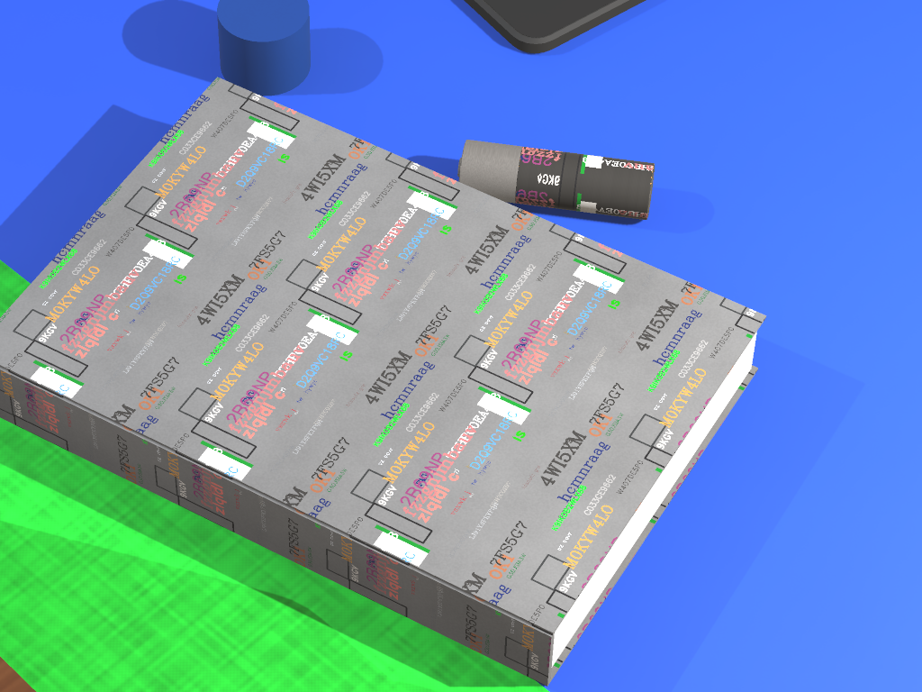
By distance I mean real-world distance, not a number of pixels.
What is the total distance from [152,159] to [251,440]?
133 millimetres

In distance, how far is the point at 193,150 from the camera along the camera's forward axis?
3.409 feet

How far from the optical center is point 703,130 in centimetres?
109.4

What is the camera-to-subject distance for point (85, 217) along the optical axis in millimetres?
1059

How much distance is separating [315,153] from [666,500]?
7.19 inches

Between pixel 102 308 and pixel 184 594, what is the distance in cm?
10.7

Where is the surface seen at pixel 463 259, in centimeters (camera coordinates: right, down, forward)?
(0.1, -3.0, 100.9)

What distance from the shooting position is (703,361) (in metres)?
0.981

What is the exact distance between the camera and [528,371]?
0.976m

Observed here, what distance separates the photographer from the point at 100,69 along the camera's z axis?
1.108 m

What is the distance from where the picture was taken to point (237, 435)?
37.65 inches

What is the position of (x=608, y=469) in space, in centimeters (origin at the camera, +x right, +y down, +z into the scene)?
(4.8, 4.1, 95.0)

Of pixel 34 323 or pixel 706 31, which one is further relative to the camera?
pixel 706 31

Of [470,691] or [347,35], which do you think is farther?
[347,35]

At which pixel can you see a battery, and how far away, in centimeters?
(558, 178), 105.1 centimeters

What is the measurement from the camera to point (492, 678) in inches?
36.68

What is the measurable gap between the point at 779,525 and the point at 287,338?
0.178m

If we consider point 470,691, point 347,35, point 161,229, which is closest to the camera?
point 470,691
